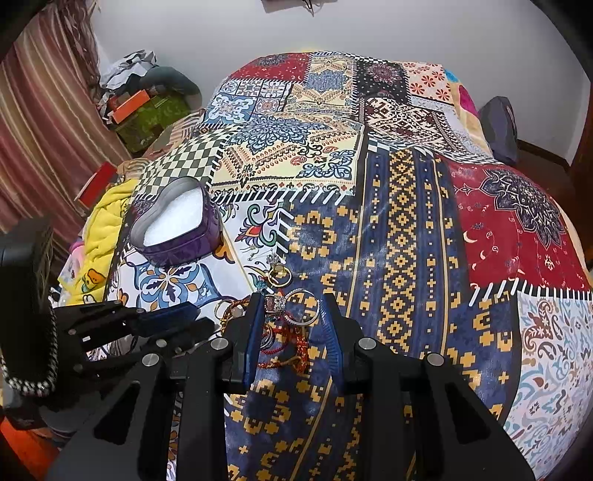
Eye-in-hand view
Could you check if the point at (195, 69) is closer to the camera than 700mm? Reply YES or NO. NO
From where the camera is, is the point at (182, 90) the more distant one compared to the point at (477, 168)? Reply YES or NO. YES
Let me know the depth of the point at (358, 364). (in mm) 71mm
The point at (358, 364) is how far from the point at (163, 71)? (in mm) 1811mm
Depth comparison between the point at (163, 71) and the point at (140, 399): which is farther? The point at (163, 71)
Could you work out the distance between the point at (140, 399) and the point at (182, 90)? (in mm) 1864mm
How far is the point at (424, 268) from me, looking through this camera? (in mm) 150mm
